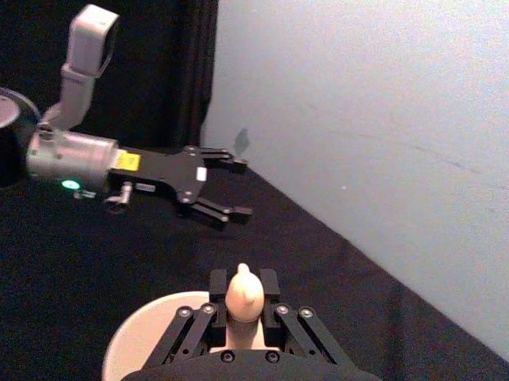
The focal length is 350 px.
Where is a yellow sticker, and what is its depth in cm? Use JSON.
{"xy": [128, 161], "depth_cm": 35.9}
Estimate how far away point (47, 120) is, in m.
0.313
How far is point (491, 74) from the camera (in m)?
0.372
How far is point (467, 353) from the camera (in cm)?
36.2
